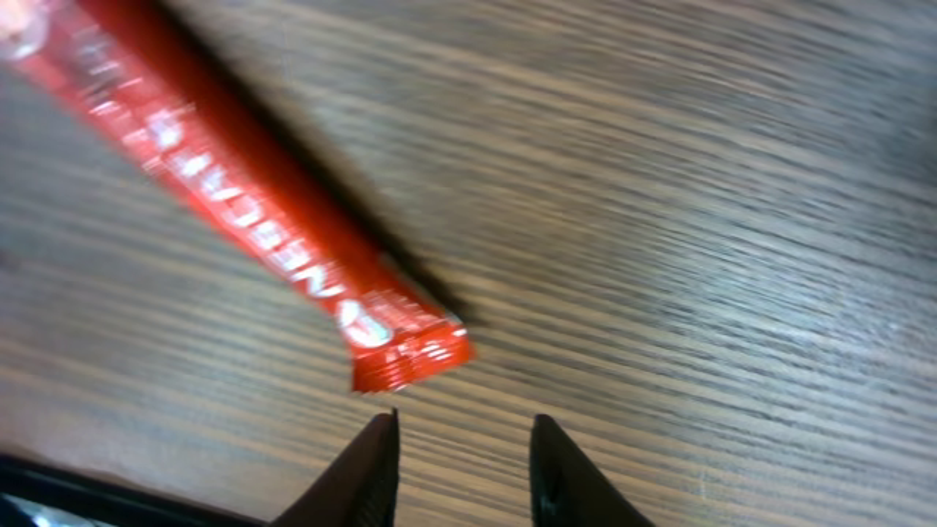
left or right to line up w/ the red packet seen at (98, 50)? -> Left.
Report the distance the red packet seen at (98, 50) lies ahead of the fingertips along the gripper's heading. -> 1.2 cm.
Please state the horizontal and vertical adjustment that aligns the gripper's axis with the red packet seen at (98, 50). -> 5.9 cm to the left, then 7.1 cm up.
